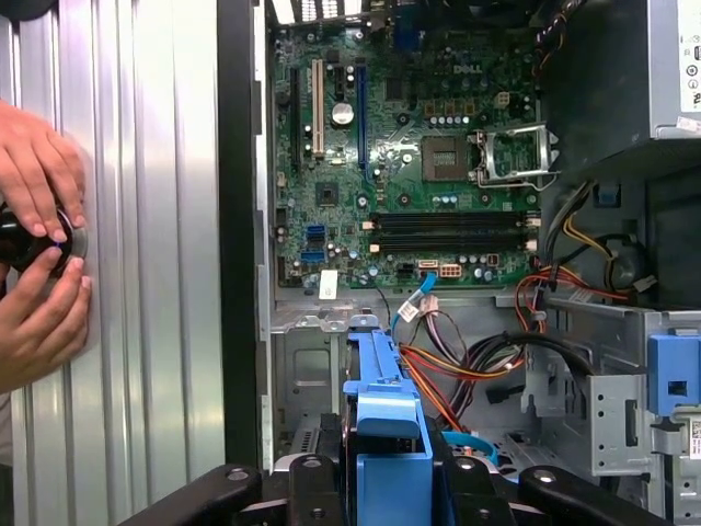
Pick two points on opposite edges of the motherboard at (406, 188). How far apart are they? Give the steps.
Real span ≈ 22.5 cm
Opposite edges: (406, 43), (406, 284)
Apparent span = 284 − 43 = 241 px
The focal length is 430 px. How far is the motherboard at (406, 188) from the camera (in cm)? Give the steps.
Depth = focal length × real span / apparent span = 430 × 22.5 / 241 = 40.1 cm
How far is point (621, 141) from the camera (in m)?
0.288
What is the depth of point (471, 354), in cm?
37.2
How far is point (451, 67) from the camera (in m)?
0.401
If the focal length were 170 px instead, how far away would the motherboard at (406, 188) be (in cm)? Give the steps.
Depth = focal length × real span / apparent span = 170 × 22.5 / 241 = 15.9 cm
